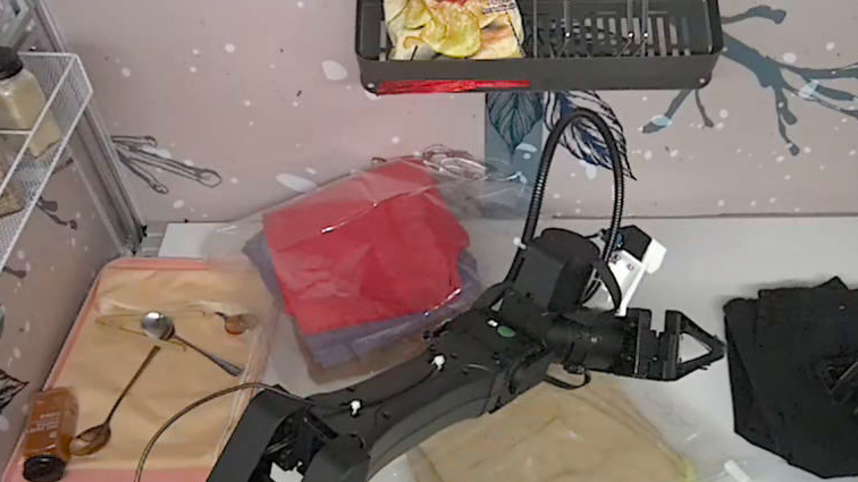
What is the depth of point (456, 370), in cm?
64.9
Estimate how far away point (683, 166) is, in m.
1.225
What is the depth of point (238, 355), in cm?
107.5
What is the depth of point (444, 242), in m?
1.064
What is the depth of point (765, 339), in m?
1.053
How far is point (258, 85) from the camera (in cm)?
111.9
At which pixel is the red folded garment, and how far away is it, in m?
(385, 245), 1.066 m
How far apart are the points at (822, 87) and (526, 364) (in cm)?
71.4
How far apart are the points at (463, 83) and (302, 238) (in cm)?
30.8
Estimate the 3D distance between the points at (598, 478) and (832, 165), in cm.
65.2
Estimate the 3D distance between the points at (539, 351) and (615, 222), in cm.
16.8
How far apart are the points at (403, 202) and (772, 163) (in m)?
0.560
